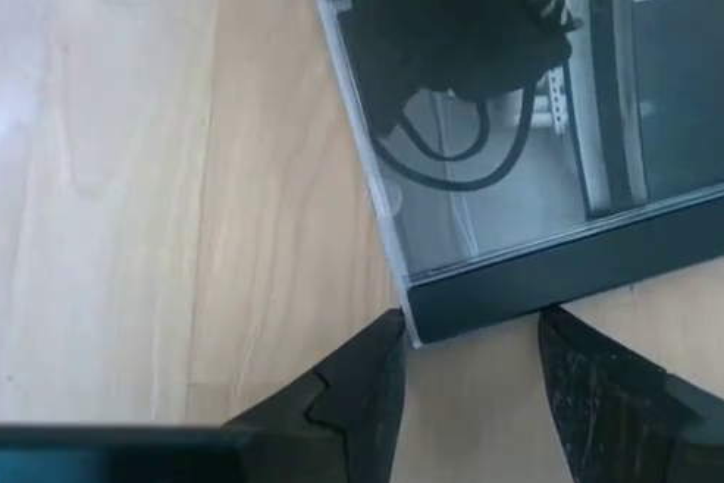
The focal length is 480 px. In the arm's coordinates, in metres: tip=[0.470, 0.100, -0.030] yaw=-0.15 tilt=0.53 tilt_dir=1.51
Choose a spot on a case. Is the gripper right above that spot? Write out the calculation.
Case: pixel (610, 137)
Spot straight below the gripper: (477, 338)
Error right in the picture: about 0.035 m
Error up in the picture: about 0.051 m
Picture right, in the arm's axes = (cos(yaw), sin(yaw)) = (cos(-0.15), sin(-0.15)) = (0.989, -0.149)
Picture up, in the arm's axes = (-sin(yaw), cos(yaw)) = (0.149, 0.989)
Move = error right * picture right + error up * picture up = 0.035 * (0.989, -0.149) + 0.051 * (0.149, 0.989) = (0.042, 0.045) m
Goal = tip + move = (0.470, 0.100) + (0.042, 0.045) = (0.512, 0.145) m
Length of the move = sqrt(0.042^2 + 0.045^2) = 0.062 m
Lined up (within 0.02 m)? 0.062 >= 0.02, so no
